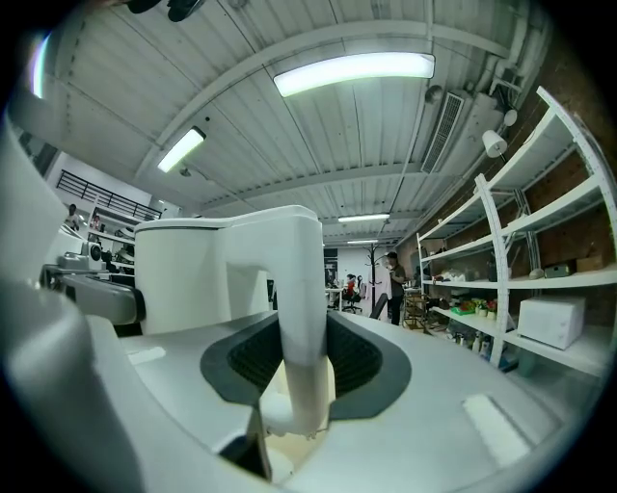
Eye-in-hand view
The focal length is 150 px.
1. Tell me if the spot at (x=330, y=151) is nearer to the camera than 1 meter.
1: Yes
2: No
2
2. I want the one farther from the camera, the spot at (x=340, y=298) or the spot at (x=308, y=140).
1: the spot at (x=308, y=140)
2: the spot at (x=340, y=298)
2
3. Need depth of the spot at (x=339, y=141) from the camera.
1: 0.9 meters
2: 3.6 meters
3: 1.8 meters
3
4. Can you tell how far the spot at (x=312, y=128) is from the camera?
1: 0.7 meters
2: 3.4 meters
3: 1.6 meters
4: 7.4 meters
3
5. Need depth of the spot at (x=412, y=286) from the camera.
1: 6.0 meters
2: 3.7 meters
2
6. What's the range from the camera to the spot at (x=202, y=192)?
1: 3.0 meters
2: 1.5 meters
1
